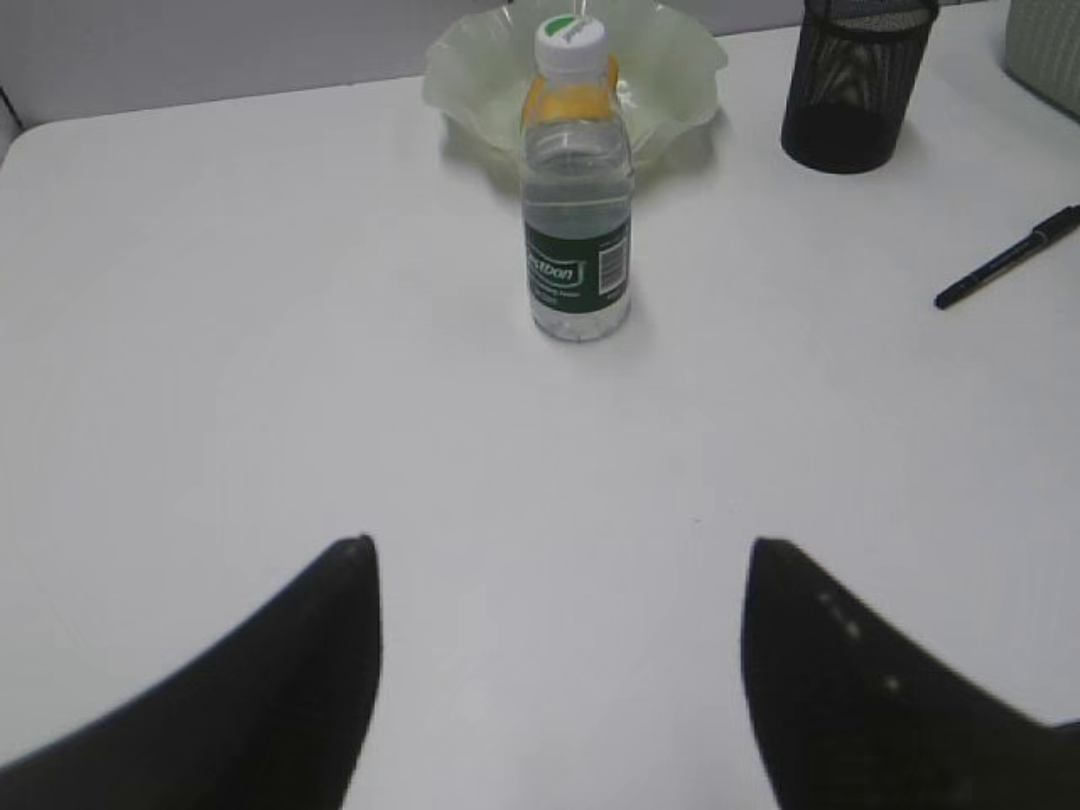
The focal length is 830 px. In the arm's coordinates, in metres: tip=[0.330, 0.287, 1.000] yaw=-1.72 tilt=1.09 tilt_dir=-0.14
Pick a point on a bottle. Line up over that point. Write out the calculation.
Bottle: pixel (574, 203)
Going straight down, the gripper lands: below the image
Offset right in the image ≈ 0.010 m
Offset up in the image ≈ 0.279 m
Image right, in the arm's axes = (cos(yaw), sin(yaw)) = (cos(-1.72), sin(-1.72)) = (-0.149, -0.989)
Image up, in the arm's axes = (-sin(yaw), cos(yaw)) = (0.989, -0.149)
Move = offset right · image right + offset up · image up = 0.010 · (-0.149, -0.989) + 0.279 · (0.989, -0.149) = (0.274, -0.051) m
New position = tip + move = (0.330, 0.287) + (0.274, -0.051) = (0.604, 0.236) m
Distance to move = √(0.274² + (-0.051)²) = 0.279 m
Lined up before the move (within 0.02 m)? 0.279 ≥ 0.02, so no
